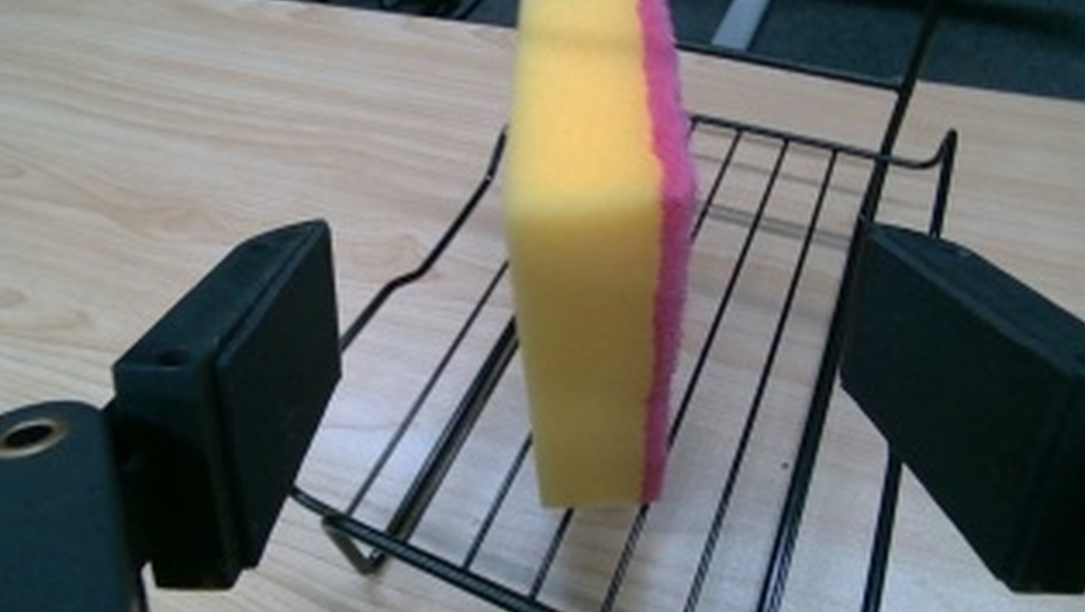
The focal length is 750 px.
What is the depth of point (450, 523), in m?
0.228
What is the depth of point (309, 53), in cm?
41.9
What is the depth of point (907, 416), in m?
0.087
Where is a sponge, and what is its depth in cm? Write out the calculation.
Pixel: (599, 167)
Opposite edges: (509, 238), (689, 238)
Apparent span = 689 - 509 = 180 px
Physical span ≈ 2.8 cm
Depth = focal length · physical span / apparent span = 750 · 2.8 / 180 = 11.7 cm
